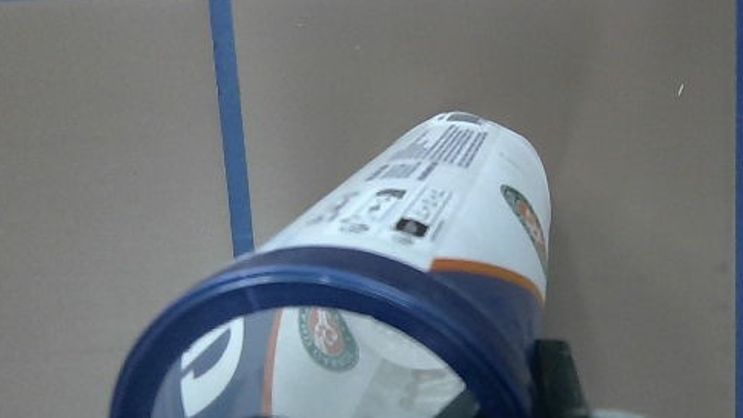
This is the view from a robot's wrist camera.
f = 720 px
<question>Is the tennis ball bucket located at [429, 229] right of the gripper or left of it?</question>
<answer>left</answer>
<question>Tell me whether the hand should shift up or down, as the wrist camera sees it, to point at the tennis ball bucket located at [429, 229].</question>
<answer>up</answer>
